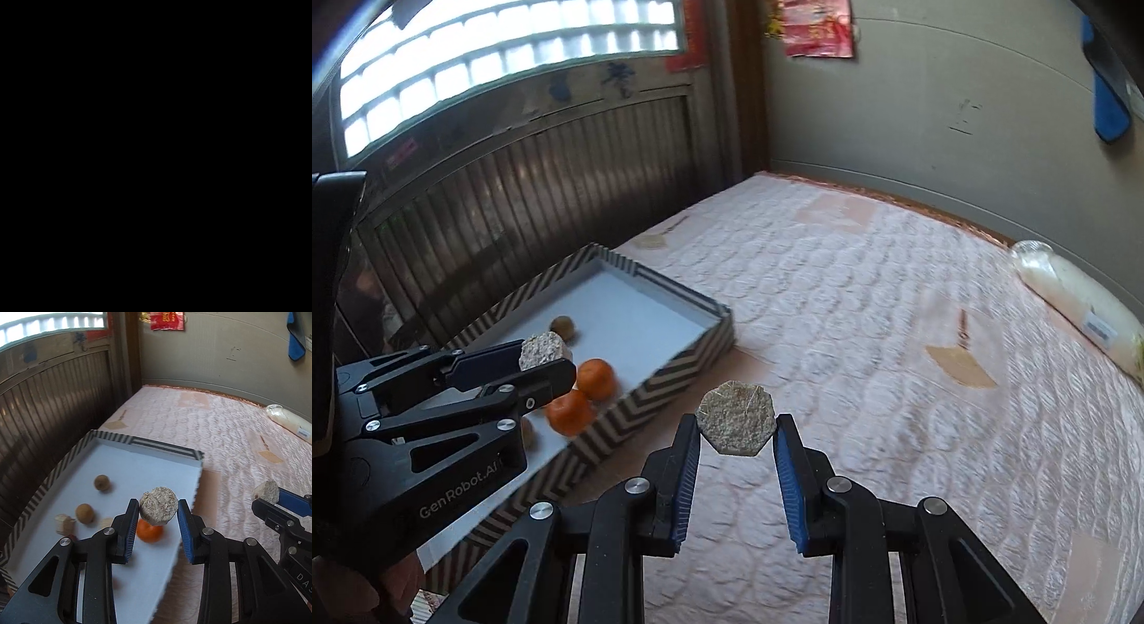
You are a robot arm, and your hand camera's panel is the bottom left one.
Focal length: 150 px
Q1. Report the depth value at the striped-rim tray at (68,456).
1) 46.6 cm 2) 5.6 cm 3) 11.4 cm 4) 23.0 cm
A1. 4

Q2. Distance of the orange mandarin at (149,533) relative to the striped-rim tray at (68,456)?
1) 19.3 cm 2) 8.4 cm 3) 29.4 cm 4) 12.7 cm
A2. 1

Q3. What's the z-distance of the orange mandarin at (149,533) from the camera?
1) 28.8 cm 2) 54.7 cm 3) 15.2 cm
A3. 3

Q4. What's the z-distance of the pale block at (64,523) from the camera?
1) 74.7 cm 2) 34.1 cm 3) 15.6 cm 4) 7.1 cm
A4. 3

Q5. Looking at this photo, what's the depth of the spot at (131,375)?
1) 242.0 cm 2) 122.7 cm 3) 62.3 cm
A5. 3

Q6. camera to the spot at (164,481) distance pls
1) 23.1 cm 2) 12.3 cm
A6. 1

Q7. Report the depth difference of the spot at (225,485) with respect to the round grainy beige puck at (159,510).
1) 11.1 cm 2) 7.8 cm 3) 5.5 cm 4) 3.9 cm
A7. 1

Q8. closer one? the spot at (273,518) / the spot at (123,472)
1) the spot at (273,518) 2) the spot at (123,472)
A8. 1

